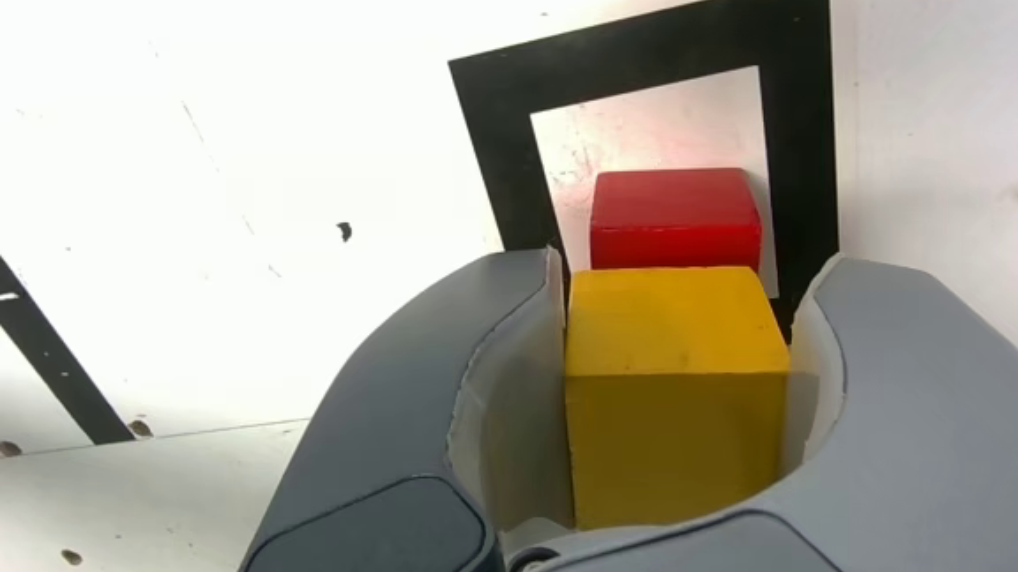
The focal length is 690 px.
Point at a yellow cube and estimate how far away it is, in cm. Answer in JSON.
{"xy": [672, 389], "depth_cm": 11.8}
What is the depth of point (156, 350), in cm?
24.6
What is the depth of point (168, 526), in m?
0.298
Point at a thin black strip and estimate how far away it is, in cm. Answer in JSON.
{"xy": [50, 346], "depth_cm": 25.0}
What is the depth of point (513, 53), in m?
0.181
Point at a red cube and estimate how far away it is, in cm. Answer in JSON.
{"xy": [674, 219], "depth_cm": 16.3}
